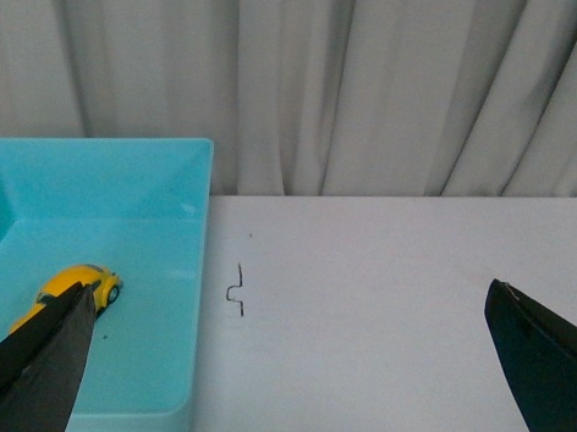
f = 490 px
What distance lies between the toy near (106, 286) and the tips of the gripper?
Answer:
36.2 centimeters
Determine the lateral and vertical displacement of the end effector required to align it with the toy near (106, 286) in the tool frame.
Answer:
left by 12.5 centimeters, down by 22.7 centimeters
